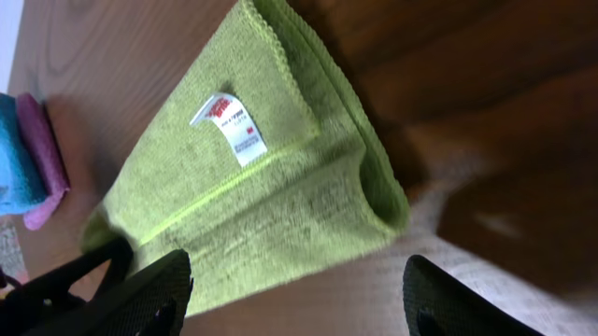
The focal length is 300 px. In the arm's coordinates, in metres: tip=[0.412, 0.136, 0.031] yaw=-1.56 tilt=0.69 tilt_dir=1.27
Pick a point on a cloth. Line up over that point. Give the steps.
Cloth: pixel (271, 219)
Spot straight below the gripper: (331, 251)
Error right in the image ≈ -0.029 m
Error up in the image ≈ 0.005 m
Image right, in the arm's axes = (cos(yaw), sin(yaw)) = (cos(-1.56), sin(-1.56)) = (0.011, -1.000)
Image up, in the arm's axes = (-sin(yaw), cos(yaw)) = (1.000, 0.011)
Move = error right × image right + error up × image up = -0.029 × (0.011, -1.000) + 0.005 × (1.000, 0.011) = (0.005, 0.029) m
Target = tip + move = (0.412, 0.136) + (0.005, 0.029) = (0.417, 0.165) m
Length of the move = √(0.005² + 0.029²) = 0.029 m
Lined up before moving (within 0.02 m)? 0.029 ≥ 0.02, so no
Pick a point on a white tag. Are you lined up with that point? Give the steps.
White tag: pixel (222, 110)
Spot straight below the gripper: (331, 251)
Error right in the image ≈ -0.063 m
Error up in the image ≈ 0.049 m
Image right, in the arm's axes = (cos(yaw), sin(yaw)) = (cos(-1.56), sin(-1.56)) = (0.011, -1.000)
Image up, in the arm's axes = (-sin(yaw), cos(yaw)) = (1.000, 0.011)
Move = error right × image right + error up × image up = -0.063 × (0.011, -1.000) + 0.049 × (1.000, 0.011) = (0.048, 0.064) m
Target = tip + move = (0.412, 0.136) + (0.048, 0.064) = (0.460, 0.200) m
Length of the move = √(0.048² + 0.064²) = 0.080 m
Lined up (within 0.02 m)? 0.080 ≥ 0.02, so no
